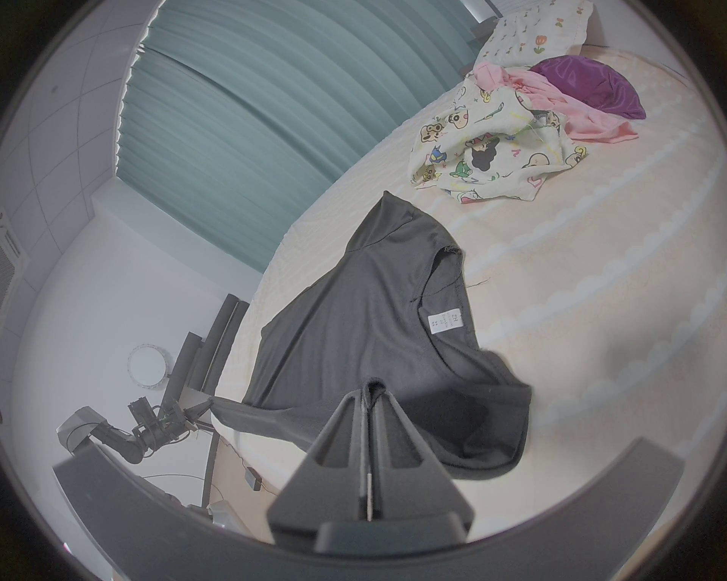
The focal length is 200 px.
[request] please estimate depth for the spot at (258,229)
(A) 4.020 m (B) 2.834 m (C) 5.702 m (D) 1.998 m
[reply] D
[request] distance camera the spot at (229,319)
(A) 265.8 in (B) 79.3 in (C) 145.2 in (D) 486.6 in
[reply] B
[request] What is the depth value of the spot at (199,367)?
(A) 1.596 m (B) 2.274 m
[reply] A
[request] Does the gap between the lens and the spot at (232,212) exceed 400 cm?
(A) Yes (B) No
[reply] B
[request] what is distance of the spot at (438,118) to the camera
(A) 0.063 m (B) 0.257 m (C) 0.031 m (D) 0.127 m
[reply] B
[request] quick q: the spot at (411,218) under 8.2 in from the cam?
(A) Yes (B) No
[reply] B
